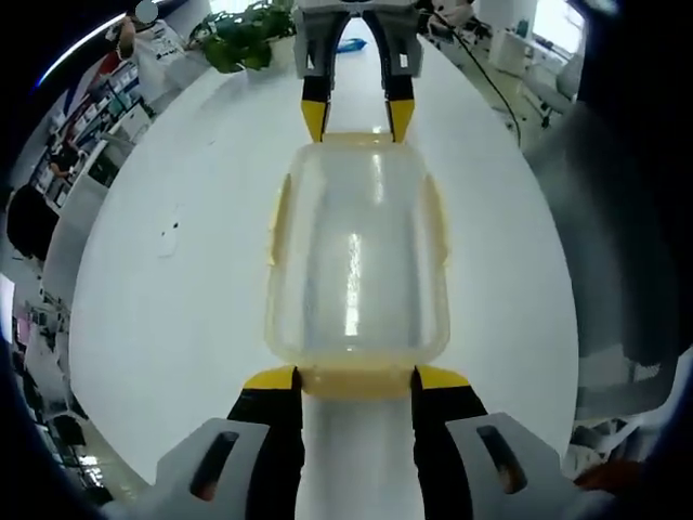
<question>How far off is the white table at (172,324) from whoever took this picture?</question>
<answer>22.7 cm</answer>
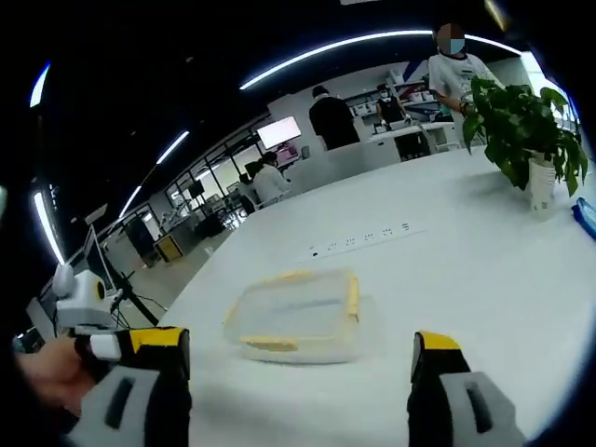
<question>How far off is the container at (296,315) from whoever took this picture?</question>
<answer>30.4 cm</answer>
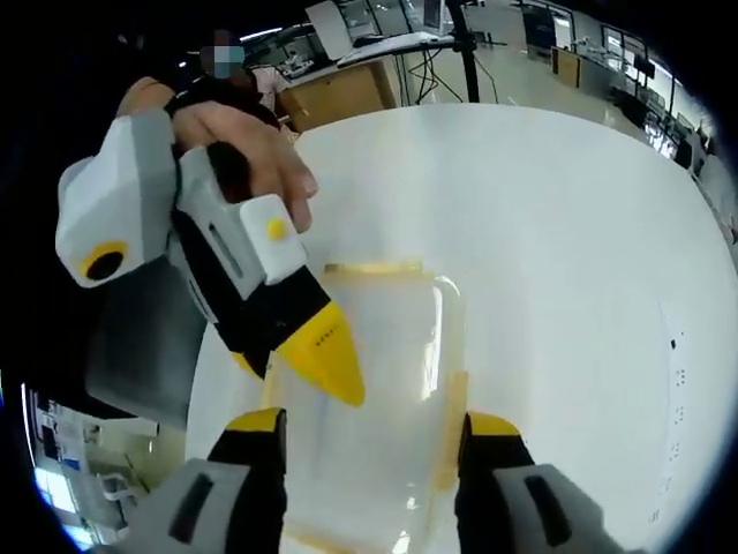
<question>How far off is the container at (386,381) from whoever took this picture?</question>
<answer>19.0 cm</answer>
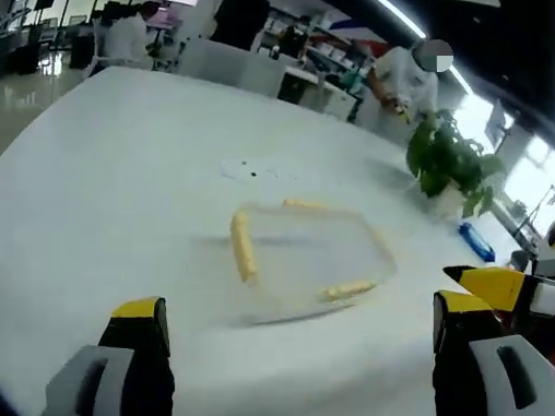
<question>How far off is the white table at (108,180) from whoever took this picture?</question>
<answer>25.7 cm</answer>
